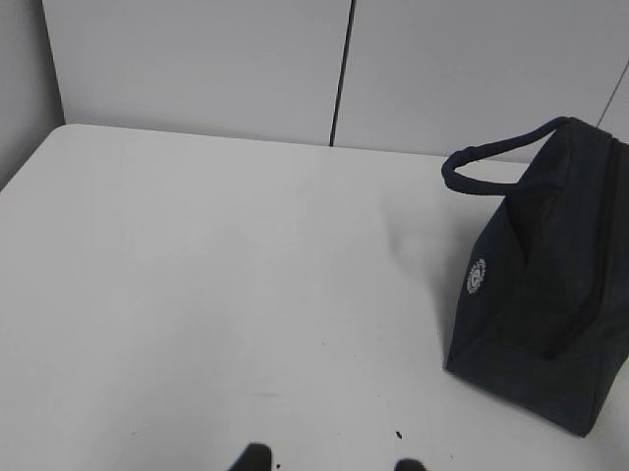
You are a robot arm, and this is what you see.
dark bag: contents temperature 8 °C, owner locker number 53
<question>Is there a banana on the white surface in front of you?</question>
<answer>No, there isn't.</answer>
<question>Which one is farther, camera-wise: the lunch bag at [545, 294] or point [220, 227]?</question>
<answer>I think point [220, 227].</answer>
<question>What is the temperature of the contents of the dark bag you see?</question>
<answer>The contents of the dark bag are at 8 °C.</answer>
<question>Need the camera-distance difference: point [139, 221] minus point [234, 317]. Use inches.</question>
<answer>That's about 2.9 inches.</answer>
<question>Of the two, point [175, 414] and point [514, 65], which one is farther back?</question>
<answer>Point [514, 65] lies farther out.</answer>
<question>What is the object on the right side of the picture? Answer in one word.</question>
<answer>Bag</answer>
<question>Tell me the distance from the camera to point [42, 199]. Use inches.</question>
<answer>Point [42, 199] sits about 19.9 inches away.</answer>
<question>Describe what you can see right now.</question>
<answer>A dark bag with a loop handle and a small round light-coloured logo stands on the right of a mostly bare white surface, with pale panels behind it.</answer>
